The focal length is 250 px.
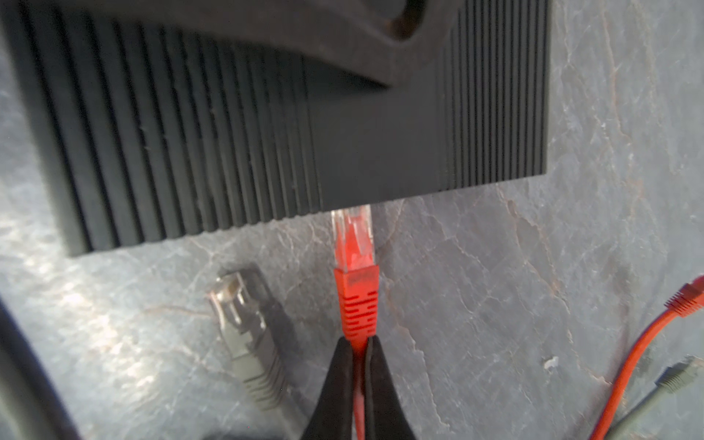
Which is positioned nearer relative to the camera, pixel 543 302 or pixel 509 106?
pixel 509 106

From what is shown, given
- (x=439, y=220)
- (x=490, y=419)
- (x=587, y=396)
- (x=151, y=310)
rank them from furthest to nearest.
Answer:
1. (x=587, y=396)
2. (x=490, y=419)
3. (x=439, y=220)
4. (x=151, y=310)

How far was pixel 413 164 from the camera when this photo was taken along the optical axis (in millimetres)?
71

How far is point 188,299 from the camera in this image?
7.7 centimetres

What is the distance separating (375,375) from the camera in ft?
0.23

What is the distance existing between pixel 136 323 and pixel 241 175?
59 millimetres

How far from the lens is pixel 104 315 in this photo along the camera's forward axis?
0.230 feet

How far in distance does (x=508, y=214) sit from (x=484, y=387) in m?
0.09

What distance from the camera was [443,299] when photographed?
116 millimetres

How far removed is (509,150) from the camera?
8.4cm

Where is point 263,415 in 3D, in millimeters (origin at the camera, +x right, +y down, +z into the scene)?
(-34, 70, 90)

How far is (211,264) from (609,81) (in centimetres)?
22.2

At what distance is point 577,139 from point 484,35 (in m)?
0.11

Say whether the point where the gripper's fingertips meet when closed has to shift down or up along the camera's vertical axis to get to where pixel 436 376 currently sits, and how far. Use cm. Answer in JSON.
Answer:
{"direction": "down", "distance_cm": 2.4}

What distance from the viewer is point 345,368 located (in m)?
0.08

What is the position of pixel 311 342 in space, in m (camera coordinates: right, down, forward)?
(-0.017, 0.047, 0.094)

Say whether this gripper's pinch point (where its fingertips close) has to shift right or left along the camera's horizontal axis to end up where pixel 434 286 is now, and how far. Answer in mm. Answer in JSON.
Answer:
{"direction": "right", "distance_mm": 37}

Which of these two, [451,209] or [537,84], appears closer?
[537,84]

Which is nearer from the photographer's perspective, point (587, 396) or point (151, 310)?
point (151, 310)

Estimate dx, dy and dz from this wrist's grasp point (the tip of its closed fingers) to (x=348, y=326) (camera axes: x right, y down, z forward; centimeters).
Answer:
(-0.1, -1.6, -1.6)

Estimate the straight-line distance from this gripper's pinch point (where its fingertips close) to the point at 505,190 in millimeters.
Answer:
100

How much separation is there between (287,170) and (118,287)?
0.200ft

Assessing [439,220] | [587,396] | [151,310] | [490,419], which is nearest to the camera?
[151,310]

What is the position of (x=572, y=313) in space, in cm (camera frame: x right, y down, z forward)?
(13.8, 6.1, 15.7)

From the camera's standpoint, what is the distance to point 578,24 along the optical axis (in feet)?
0.42

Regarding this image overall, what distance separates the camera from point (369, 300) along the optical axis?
78mm
